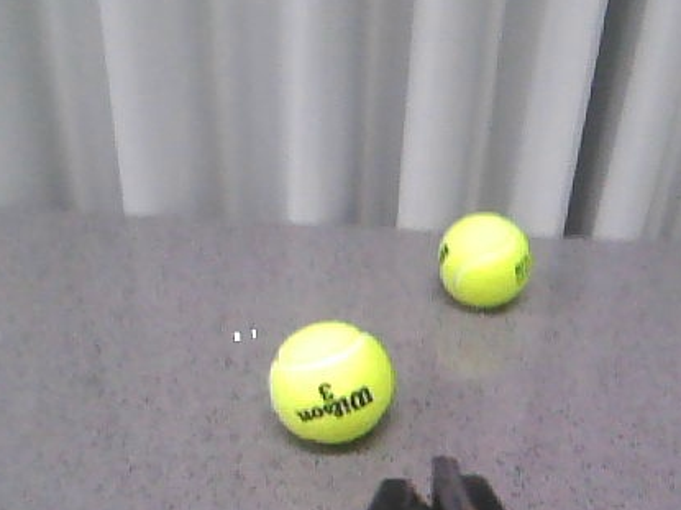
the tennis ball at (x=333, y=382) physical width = 0.067 m
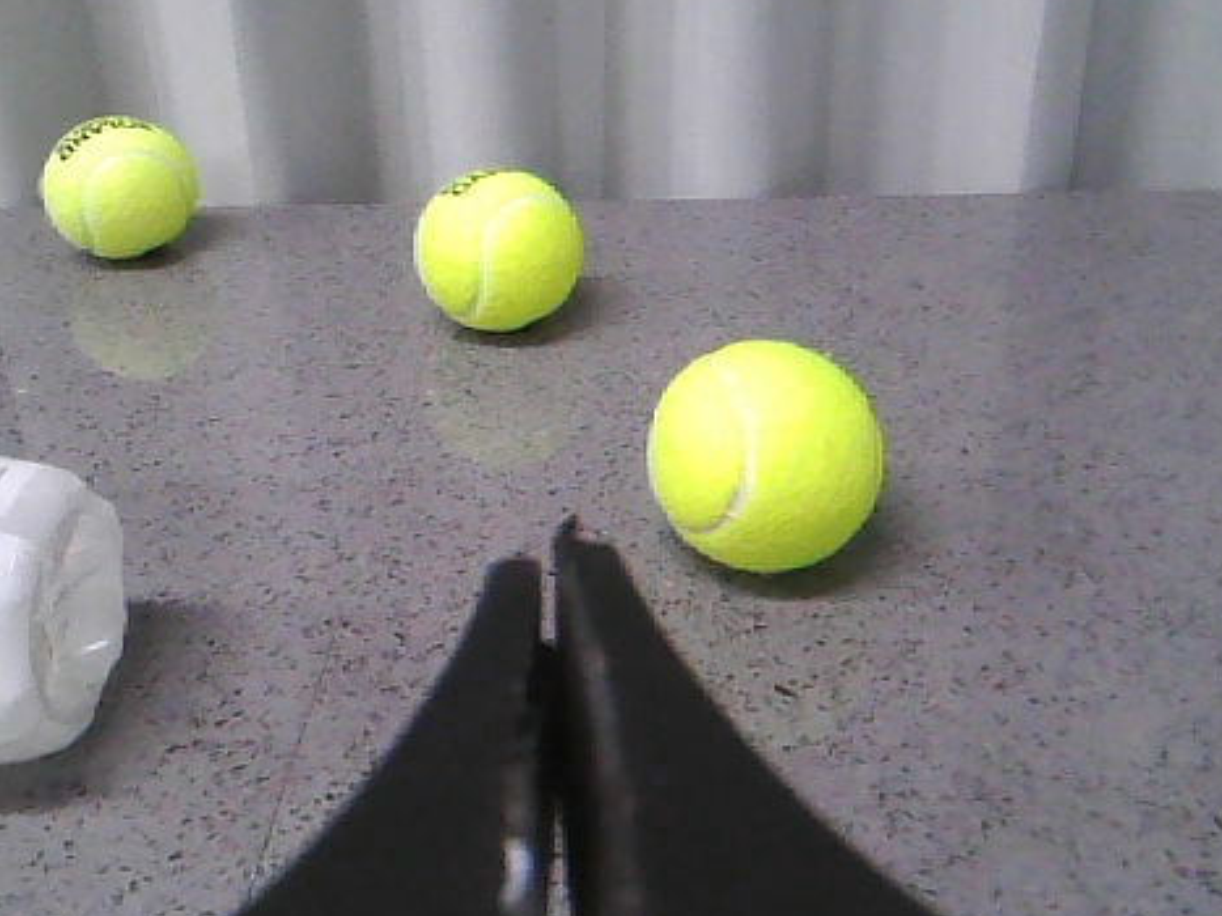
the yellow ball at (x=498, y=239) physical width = 0.068 m
